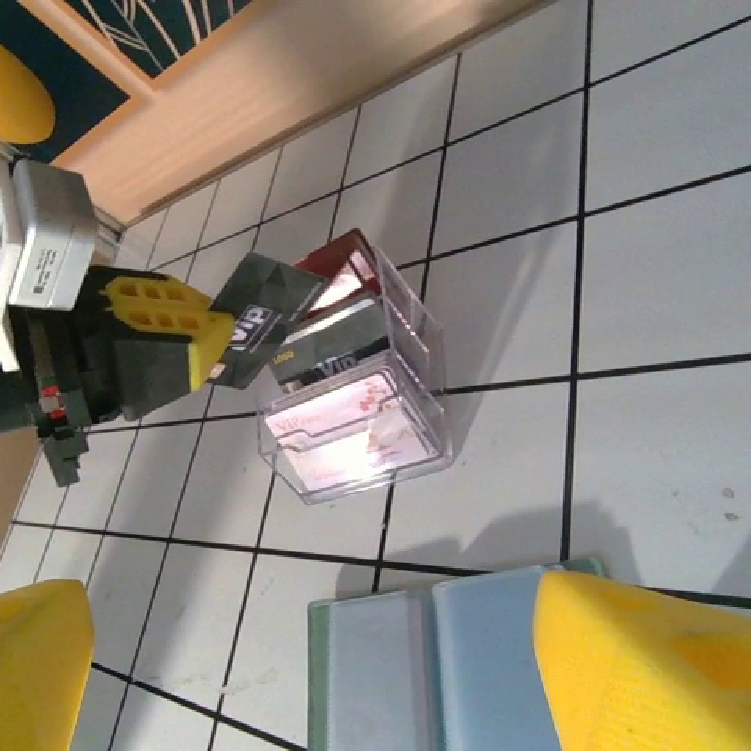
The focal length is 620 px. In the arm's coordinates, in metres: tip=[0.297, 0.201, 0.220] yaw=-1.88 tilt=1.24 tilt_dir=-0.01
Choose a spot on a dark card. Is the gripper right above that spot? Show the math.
Dark card: pixel (269, 305)
Spot straight below the gripper: (697, 746)
Error right in the picture ≈ -0.095 m
Error up in the picture ≈ 0.193 m
Picture right, in the arm's axes = (cos(yaw), sin(yaw)) = (cos(-1.88), sin(-1.88)) = (-0.304, -0.953)
Picture up, in the arm's axes = (-sin(yaw), cos(yaw)) = (0.953, -0.304)
Move = error right × picture right + error up × picture up = -0.095 × (-0.304, -0.953) + 0.193 × (0.953, -0.304) = (0.213, 0.032) m
Target = tip + move = (0.297, 0.201) + (0.213, 0.032) = (0.510, 0.233) m
Distance to move = √(0.213² + 0.032²) = 0.215 m
Lined up (within 0.02 m)? 0.215 ≥ 0.02, so no
